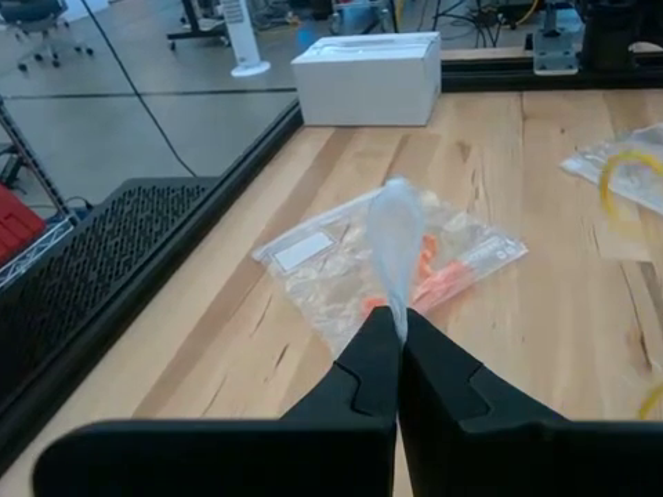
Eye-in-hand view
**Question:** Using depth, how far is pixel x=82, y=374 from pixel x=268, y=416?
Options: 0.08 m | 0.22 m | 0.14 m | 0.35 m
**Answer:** 0.14 m

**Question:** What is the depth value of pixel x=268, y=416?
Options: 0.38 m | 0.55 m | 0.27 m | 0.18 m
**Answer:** 0.27 m

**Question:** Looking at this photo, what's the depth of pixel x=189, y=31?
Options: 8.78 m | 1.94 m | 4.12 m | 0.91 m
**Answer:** 4.12 m

